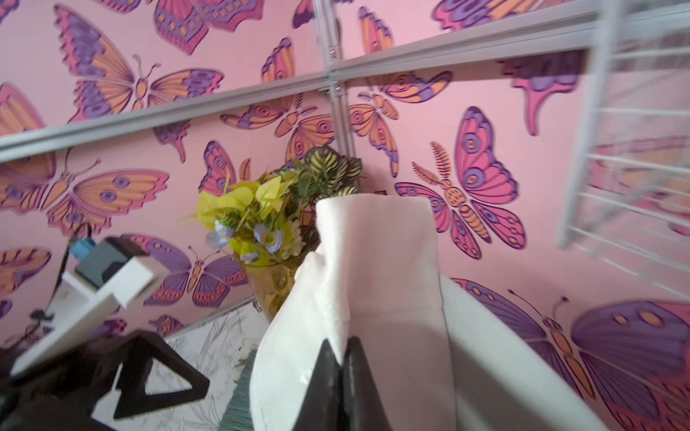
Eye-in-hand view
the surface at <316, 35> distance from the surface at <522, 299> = 56.6 centimeters
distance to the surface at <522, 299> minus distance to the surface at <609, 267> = 9.4 centimeters
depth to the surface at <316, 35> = 52.1 centimeters
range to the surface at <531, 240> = 30.6 centimeters
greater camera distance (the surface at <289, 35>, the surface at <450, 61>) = The surface at <289, 35>
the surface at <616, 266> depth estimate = 24.2 centimeters
